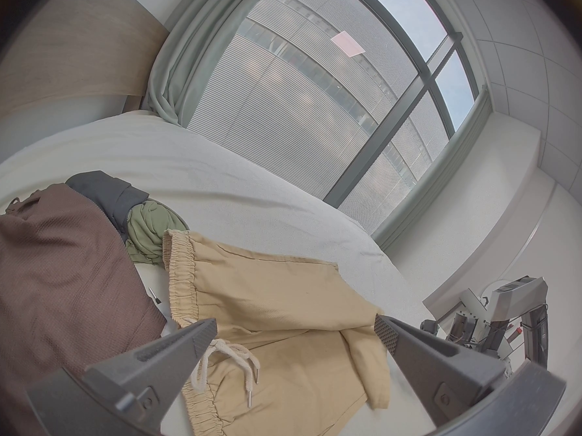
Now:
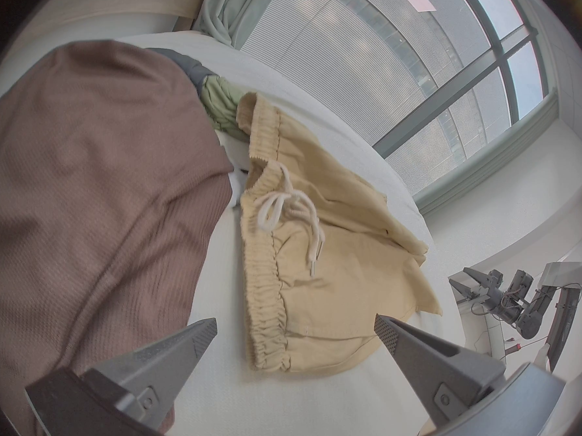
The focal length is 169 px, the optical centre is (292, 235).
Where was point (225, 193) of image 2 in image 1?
hidden
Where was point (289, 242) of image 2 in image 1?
[224, 383]
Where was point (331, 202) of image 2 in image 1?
[258, 332]
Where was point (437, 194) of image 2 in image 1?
[394, 226]
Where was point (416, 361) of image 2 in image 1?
on the gripper
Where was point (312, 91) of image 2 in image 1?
[259, 159]
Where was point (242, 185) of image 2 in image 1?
hidden
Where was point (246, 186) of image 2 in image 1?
hidden
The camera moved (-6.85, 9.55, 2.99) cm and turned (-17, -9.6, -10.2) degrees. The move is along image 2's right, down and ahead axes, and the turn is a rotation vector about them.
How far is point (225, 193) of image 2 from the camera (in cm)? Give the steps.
Match in image 1: hidden, so can't triangulate
Depth ≈ 14.4 cm
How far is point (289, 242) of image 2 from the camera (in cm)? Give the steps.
Match in image 1: (224, 383)
Lens distortion: too large to triangulate
Depth ≈ 16.5 cm
